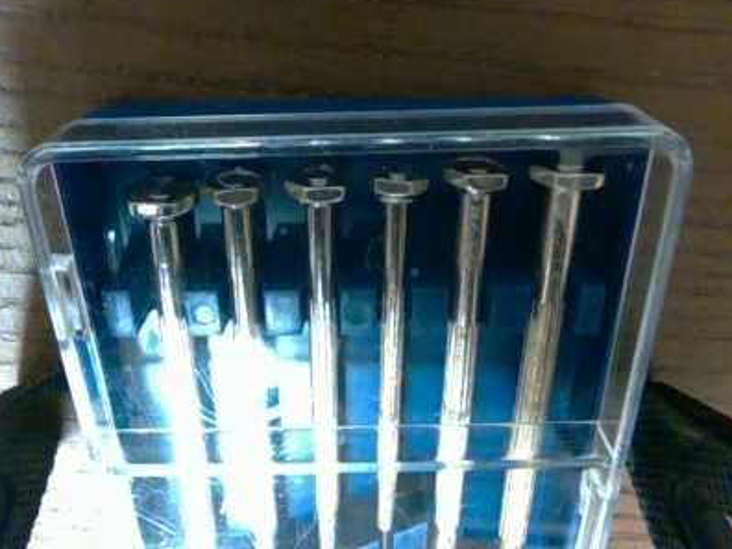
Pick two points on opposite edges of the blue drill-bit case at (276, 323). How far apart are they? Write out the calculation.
Actual size ≈ 7.6 cm
Edges: (54, 323), (655, 323)
Size in the image = 655 - 54 = 601 px
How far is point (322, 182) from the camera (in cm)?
6.8
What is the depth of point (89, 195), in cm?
7.1
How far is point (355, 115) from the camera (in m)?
0.070
